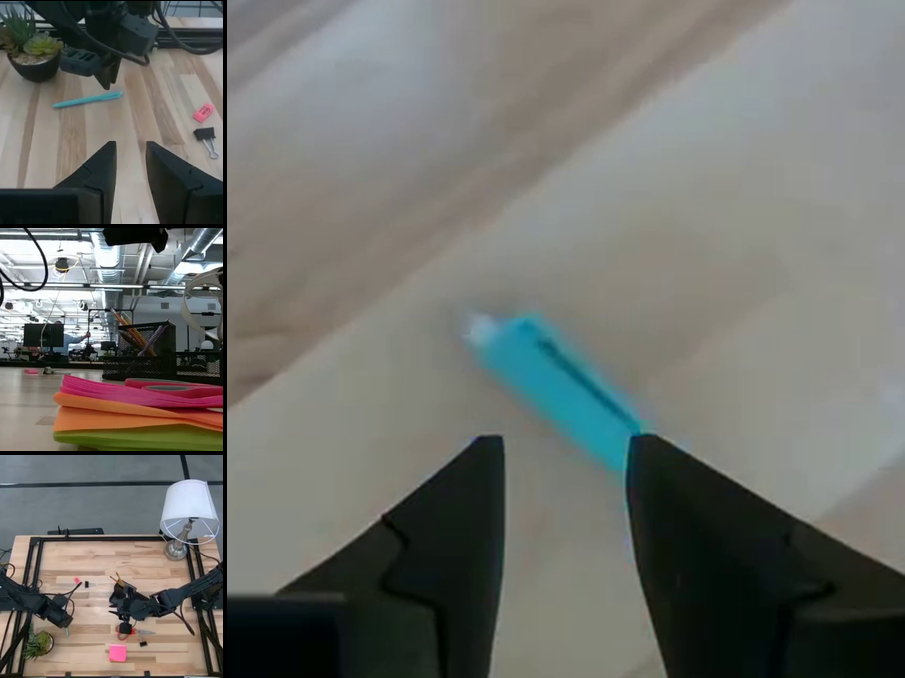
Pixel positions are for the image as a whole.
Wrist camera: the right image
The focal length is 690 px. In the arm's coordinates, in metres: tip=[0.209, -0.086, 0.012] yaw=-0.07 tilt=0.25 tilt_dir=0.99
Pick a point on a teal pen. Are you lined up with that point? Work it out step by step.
Teal pen: at (556, 386)
Going straight down, the gripper lands at: (545, 429)
Gap right in the image ≈ 0.001 m
Gap up in the image ≈ 0.009 m
Image right, in the arm's axes = (cos(yaw), sin(yaw)) = (cos(-0.07), sin(-0.07)) = (0.998, -0.070)
Image up, in the arm's axes = (-sin(yaw), cos(yaw)) = (0.070, 0.998)
Move = gap right · image right + gap up · image up = 0.001 · (0.998, -0.070) + 0.009 · (0.070, 0.998) = (0.002, 0.009) m
Target = tip + move = (0.209, -0.086) + (0.002, 0.009) = (0.211, -0.077) m
Distance to move = √(0.002² + 0.009²) = 0.009 m
Lined up (within 0.02 m)? 0.009 < 0.02, so yes
